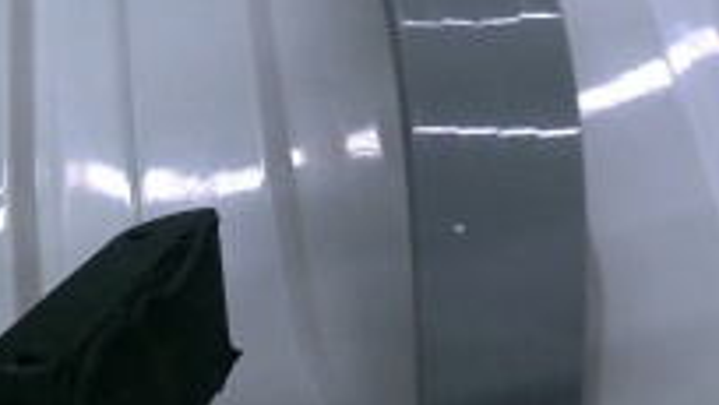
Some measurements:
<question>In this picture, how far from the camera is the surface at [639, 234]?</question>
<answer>It's about 14 cm away.</answer>
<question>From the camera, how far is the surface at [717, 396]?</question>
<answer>Approximately 13 cm.</answer>
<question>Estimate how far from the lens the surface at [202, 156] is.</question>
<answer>It's about 15 cm away.</answer>
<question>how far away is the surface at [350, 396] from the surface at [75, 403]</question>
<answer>7 cm</answer>
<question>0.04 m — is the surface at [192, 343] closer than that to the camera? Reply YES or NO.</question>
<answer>NO</answer>
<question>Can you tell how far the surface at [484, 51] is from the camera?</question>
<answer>It's 10 cm away.</answer>
